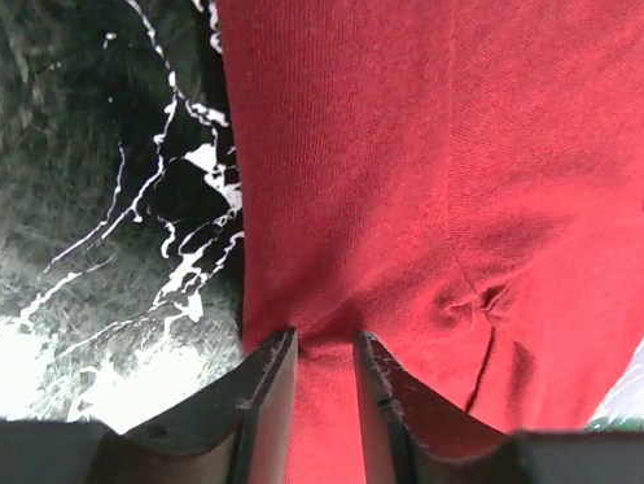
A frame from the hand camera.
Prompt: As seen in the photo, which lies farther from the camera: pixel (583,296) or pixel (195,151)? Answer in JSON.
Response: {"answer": "pixel (583,296)"}

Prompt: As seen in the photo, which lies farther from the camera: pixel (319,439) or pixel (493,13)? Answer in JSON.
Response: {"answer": "pixel (319,439)"}

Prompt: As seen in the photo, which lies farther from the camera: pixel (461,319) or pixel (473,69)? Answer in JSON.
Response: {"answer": "pixel (461,319)"}

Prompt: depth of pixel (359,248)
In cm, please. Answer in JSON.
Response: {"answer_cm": 13.6}

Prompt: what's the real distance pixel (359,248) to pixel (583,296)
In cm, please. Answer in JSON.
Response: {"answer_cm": 14.9}

